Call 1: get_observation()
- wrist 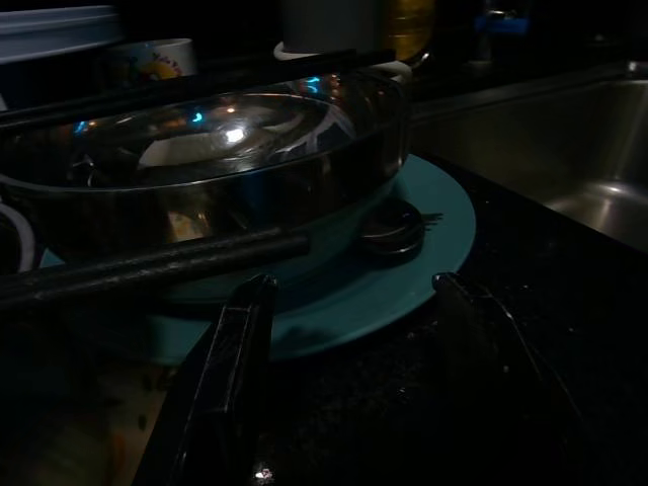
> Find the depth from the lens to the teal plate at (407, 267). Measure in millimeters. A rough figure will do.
175
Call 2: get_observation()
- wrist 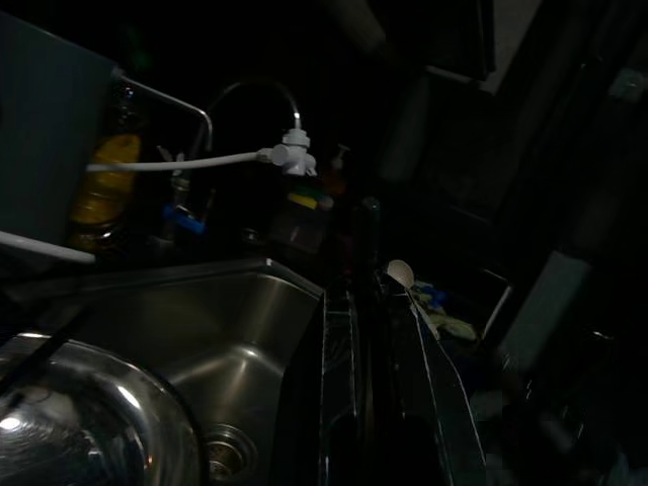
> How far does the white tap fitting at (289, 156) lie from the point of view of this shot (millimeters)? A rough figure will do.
527
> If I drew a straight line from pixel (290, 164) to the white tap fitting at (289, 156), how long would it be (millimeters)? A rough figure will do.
14
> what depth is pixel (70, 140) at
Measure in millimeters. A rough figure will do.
392
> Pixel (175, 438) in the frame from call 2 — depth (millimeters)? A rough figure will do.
218
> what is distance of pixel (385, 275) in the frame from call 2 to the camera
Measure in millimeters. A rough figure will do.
90
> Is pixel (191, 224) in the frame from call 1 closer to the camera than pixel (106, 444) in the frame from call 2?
Yep
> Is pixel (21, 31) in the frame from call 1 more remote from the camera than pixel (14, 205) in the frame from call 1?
Yep
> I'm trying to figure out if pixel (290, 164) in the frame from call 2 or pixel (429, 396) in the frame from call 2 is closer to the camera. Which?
pixel (429, 396) in the frame from call 2
